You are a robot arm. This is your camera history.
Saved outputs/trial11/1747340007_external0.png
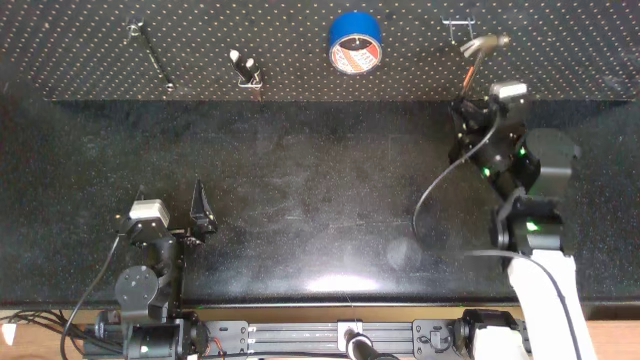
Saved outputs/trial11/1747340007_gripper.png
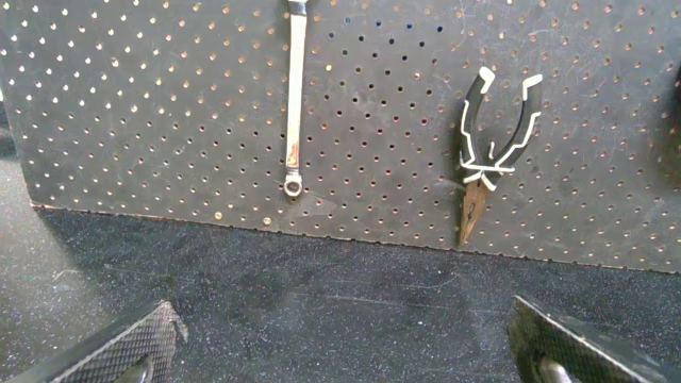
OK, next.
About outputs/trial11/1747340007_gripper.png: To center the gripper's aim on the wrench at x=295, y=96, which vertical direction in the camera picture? Shift up, then it points at the wrench at x=295, y=96.
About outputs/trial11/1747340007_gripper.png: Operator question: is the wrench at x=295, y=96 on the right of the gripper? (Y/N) N
